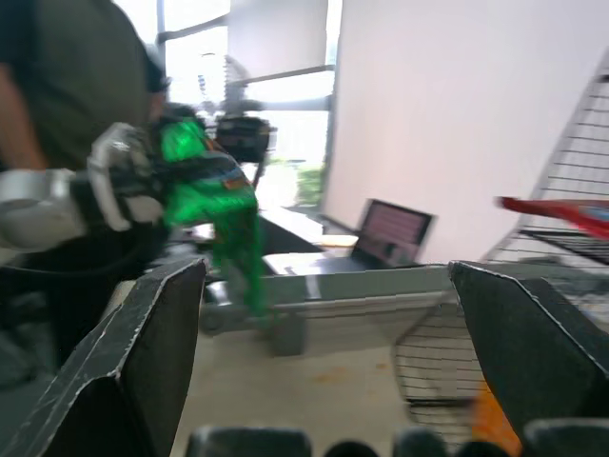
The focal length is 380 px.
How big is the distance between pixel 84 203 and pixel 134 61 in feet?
2.598

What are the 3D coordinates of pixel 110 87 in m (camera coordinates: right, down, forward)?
(-0.471, -0.359, 0.927)

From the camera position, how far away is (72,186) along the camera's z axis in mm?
308

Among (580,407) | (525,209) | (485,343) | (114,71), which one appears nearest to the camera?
(580,407)

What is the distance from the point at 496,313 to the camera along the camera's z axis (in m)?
0.082

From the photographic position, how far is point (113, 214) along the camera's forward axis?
1.014 feet

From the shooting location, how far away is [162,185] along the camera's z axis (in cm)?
30.9

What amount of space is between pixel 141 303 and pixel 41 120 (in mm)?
1054

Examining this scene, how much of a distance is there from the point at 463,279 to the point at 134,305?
78 millimetres

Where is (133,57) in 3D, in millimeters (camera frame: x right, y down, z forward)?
(-421, -440, 942)

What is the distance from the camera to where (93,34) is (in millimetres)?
908

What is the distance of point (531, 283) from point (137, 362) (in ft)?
0.251

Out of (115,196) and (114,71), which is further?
(114,71)

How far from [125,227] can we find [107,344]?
284 mm

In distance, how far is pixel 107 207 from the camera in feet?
1.004

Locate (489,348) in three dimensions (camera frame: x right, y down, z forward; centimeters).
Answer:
(4.4, 2.7, 8.5)

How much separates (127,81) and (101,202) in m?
0.775

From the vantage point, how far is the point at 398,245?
102.3cm

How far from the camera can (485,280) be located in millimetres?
87

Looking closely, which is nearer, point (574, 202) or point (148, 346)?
point (148, 346)

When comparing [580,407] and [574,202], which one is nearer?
[580,407]

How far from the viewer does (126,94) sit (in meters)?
0.940

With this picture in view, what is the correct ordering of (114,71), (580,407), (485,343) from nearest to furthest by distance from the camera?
(580,407), (485,343), (114,71)
